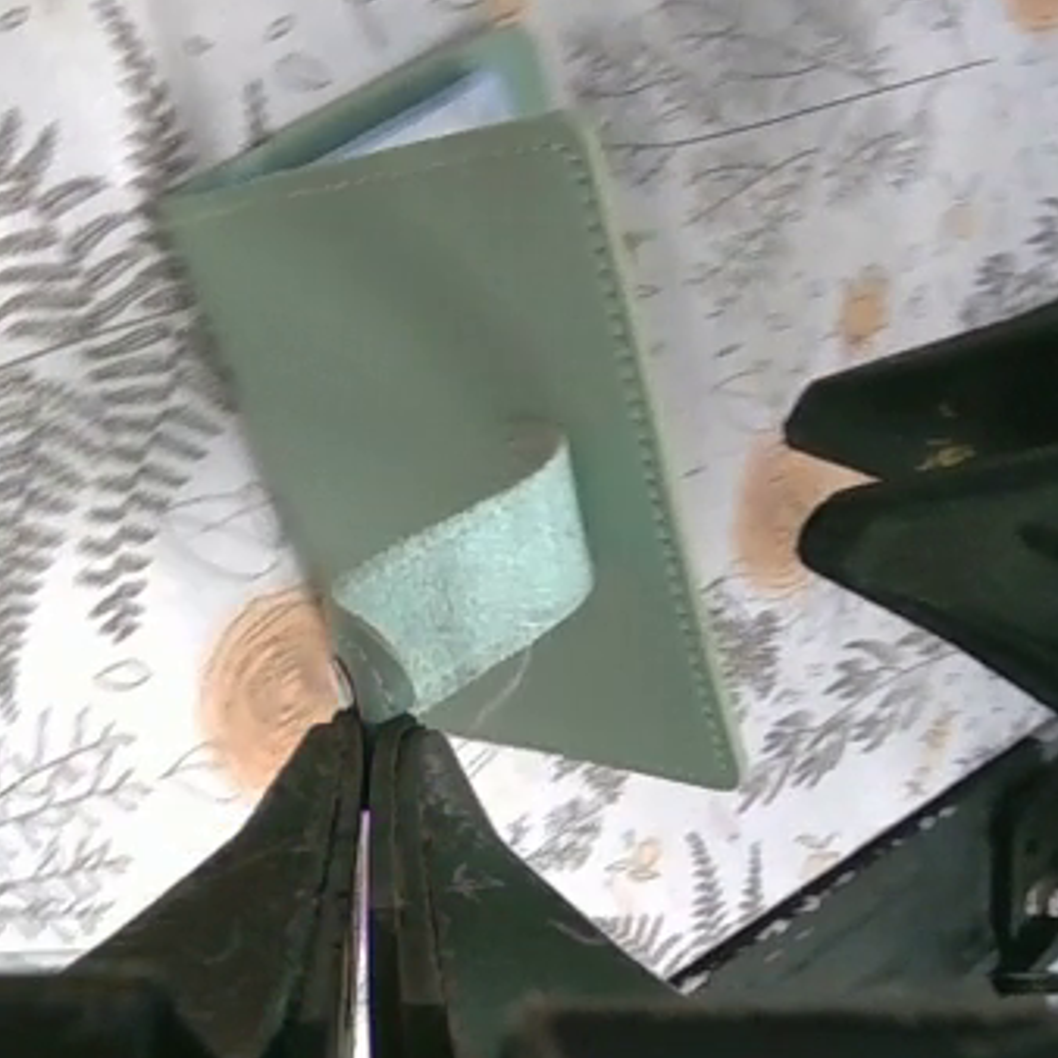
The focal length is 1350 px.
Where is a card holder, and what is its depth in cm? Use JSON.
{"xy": [411, 273], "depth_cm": 18.6}
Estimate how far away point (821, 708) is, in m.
0.357
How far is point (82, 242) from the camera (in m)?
0.208
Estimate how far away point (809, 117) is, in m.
0.309
